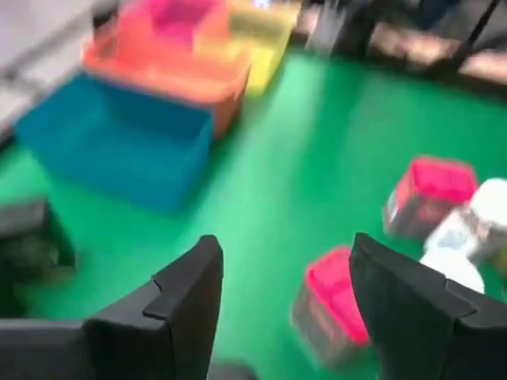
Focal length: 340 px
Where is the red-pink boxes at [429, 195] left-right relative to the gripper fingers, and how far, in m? right by 0.161
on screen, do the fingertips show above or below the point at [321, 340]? above
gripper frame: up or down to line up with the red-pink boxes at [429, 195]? down
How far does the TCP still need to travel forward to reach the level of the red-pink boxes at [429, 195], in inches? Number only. 8.5
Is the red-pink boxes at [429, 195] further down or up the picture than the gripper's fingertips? up
